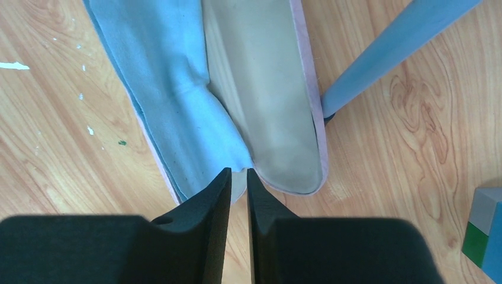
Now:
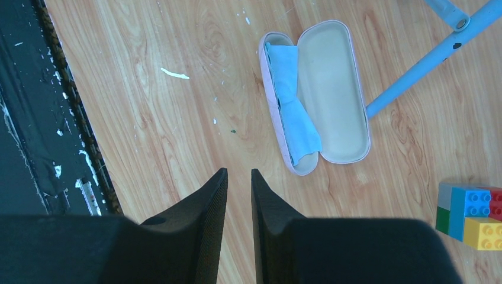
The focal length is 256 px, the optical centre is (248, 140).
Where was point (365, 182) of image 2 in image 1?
[344, 197]
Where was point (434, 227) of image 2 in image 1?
[459, 248]
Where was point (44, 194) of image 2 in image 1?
out of view
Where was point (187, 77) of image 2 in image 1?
[26, 67]
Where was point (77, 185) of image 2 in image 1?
out of view
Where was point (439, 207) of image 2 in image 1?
[471, 224]
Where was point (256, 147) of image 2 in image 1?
hidden
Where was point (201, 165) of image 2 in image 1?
[91, 193]
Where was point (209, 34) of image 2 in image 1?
out of view
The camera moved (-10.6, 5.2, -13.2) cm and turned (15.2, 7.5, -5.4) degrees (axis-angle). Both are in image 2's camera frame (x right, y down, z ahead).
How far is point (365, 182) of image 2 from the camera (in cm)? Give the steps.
Match in image 1: (344, 197)
Lens distortion: small
Corrected for the turn = (344, 197) rotated by (-15.2, -7.5, 5.4) degrees = (306, 279)
Disparity in y = 279 − 182 = 97 px
Pixels from centre = 279 − 140 = 139 px
Depth = (focal length × move down − pixels from centre × move ahead) ÷ disparity = (256 × 5.2 − 139 × (-13.2)) ÷ 97 = (1331.2 − (-1834.8)) ÷ 97 = 3166 ÷ 97 = 32.6 cm
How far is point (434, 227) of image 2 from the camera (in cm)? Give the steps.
Match in image 1: (459, 248)
Lens distortion: small
Corrected for the turn = (459, 248) rotated by (-15.2, -7.5, 5.4) degrees = (422, 345)
Disparity in y = 345 − 227 = 118 px
Pixels from centre = 345 − 140 = 205 px
Depth = (focal length × move down − pixels from centre × move ahead) ÷ disparity = (256 × 5.2 − 205 × (-13.2)) ÷ 118 = (1331.2 − (-2706)) ÷ 118 = 4037.2 ÷ 118 = 34.2 cm
